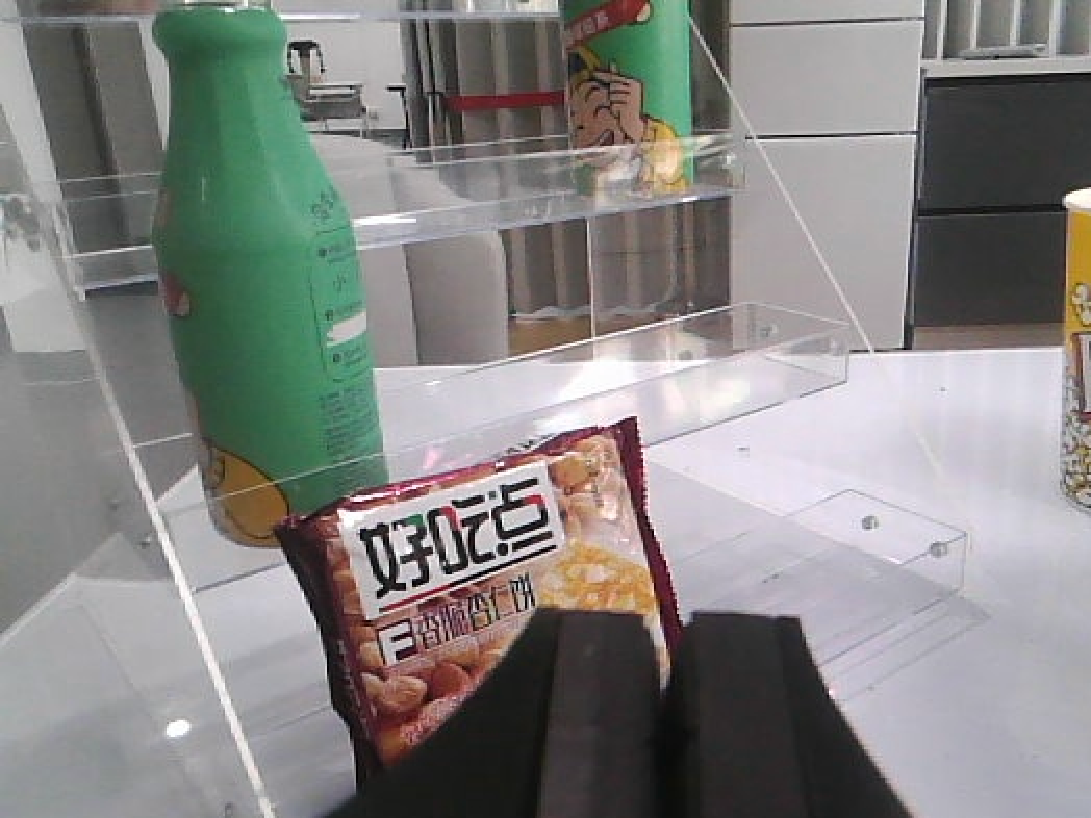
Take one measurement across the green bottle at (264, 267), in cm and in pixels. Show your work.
True size ~ 6.5 cm
Endpoints: (160, 288), (356, 249)
Size in pixels = sqrt((356 - 160)**2 + (288 - 249)**2) = 200 px
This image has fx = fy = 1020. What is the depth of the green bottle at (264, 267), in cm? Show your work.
Depth = focal length * true size / size in pixels = 1020 * 6.5 / 200 = 33.1 cm
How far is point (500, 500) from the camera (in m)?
0.367
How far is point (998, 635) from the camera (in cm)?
48.5
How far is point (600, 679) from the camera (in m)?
0.099
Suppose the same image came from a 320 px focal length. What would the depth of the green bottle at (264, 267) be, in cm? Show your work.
Depth = focal length * true size / size in pixels = 320 * 6.5 / 200 = 10.4 cm
